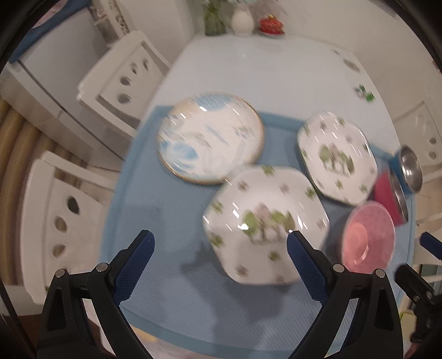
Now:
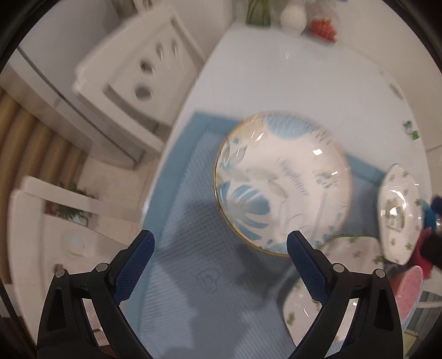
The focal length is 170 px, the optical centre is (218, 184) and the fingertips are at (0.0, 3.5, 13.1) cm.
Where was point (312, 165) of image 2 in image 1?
[232, 124]
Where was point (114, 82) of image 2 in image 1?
[102, 92]
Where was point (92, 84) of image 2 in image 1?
[89, 94]
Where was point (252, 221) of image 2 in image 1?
[184, 163]
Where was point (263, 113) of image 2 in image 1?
[195, 95]
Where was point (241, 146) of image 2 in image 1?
[178, 119]
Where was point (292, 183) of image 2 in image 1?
[215, 138]
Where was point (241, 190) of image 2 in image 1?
[178, 146]
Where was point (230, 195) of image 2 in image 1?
[169, 149]
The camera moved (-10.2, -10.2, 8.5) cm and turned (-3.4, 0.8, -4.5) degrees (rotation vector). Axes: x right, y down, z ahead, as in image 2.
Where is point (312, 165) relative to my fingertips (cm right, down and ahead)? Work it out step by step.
Same point in image 1: (232, 124)
Lens distortion: too large to triangulate
Depth by eye ≈ 21.5 cm
Right of the camera ≈ 13.3 cm
Down from the camera ≈ -2.7 cm
From the fingertips = (right, down, depth) − fingertips = (13.3, -2.7, 21.5) − (0.0, 3.5, 13.1) = (13.3, -6.2, 8.4) cm
If I closed now, would that point be between the fingertips? no
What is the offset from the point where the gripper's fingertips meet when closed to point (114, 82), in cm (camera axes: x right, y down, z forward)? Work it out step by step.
Same point in image 1: (102, 92)
Lens distortion: too large to triangulate
Depth by eye ≈ 18.8 cm
Right of the camera ≈ -15.9 cm
Down from the camera ≈ -15.6 cm
From the fingertips = (right, down, depth) − fingertips = (-15.9, -15.6, 18.8) − (0.0, 3.5, 13.1) = (-15.9, -19.1, 5.7) cm
If I closed now, would that point be between the fingertips? no
